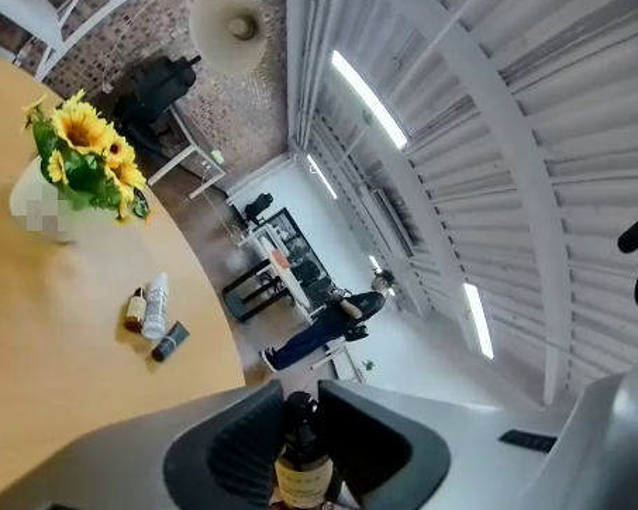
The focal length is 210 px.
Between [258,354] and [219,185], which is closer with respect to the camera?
[258,354]

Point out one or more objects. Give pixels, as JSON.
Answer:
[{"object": "small brown bottle", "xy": [302, 474]}]

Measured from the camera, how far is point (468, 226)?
98.69 inches

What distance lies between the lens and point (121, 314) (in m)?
0.246

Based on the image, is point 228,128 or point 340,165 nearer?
point 228,128

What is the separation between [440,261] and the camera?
10.121 feet

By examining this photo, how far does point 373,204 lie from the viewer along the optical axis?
3931mm

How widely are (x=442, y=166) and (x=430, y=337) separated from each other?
3.651 meters

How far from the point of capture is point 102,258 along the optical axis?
0.847ft

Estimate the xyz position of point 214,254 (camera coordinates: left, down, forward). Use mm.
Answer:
(1470, -22, 2789)

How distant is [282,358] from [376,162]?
11.214ft

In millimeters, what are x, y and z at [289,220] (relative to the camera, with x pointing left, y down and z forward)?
(722, -862, 5187)

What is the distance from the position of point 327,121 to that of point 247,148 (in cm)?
183.2

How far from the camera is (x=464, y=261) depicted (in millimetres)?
2983

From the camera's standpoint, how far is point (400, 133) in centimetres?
178.4

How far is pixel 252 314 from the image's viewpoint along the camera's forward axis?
7.714 feet

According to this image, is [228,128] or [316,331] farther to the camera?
[228,128]

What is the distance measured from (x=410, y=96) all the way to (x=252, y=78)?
213.0 centimetres
